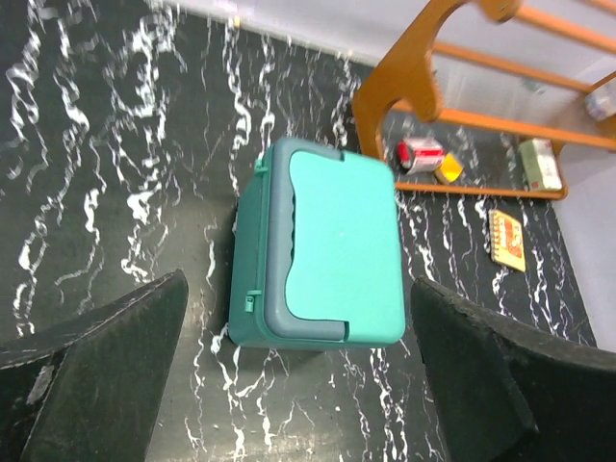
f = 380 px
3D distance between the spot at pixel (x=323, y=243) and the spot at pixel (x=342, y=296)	5cm.
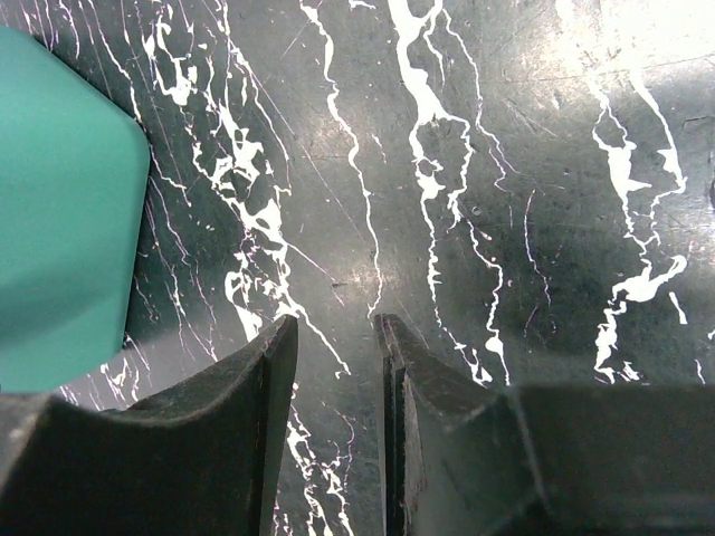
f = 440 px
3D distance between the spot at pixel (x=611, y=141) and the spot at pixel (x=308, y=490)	25cm.
